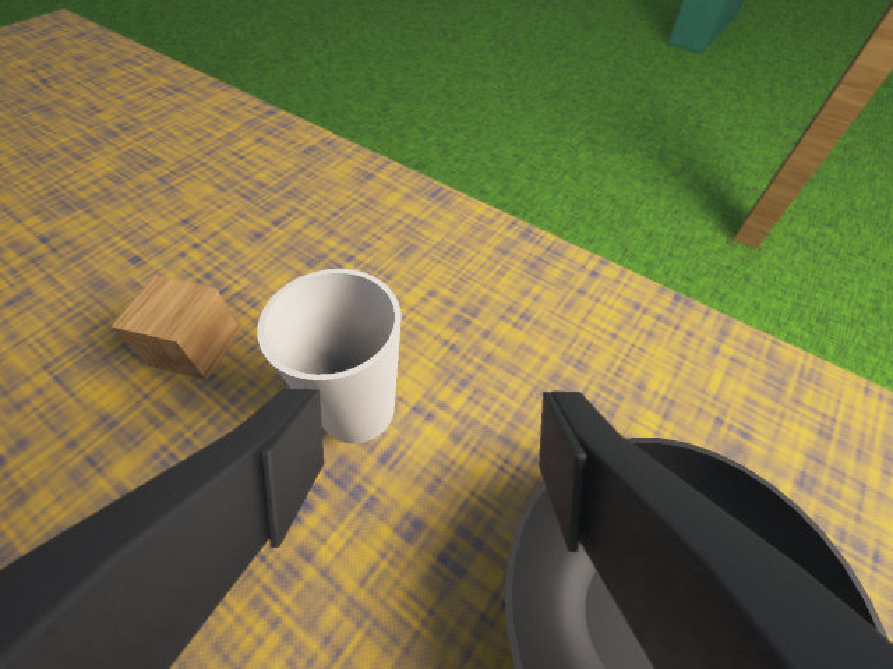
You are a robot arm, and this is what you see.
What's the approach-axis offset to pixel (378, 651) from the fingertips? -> 2.1 inches
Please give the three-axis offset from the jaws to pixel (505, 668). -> right by 1.3 inches, down by 5.8 inches, forward by 2.0 inches
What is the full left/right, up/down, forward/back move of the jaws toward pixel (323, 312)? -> left by 2.6 inches, up by 0.3 inches, forward by 5.0 inches
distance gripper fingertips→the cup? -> 6.2 inches
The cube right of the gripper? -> no
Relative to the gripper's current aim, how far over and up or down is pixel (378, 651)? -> left by 1.1 inches, down by 5.6 inches
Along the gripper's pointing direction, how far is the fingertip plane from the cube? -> 5.7 inches
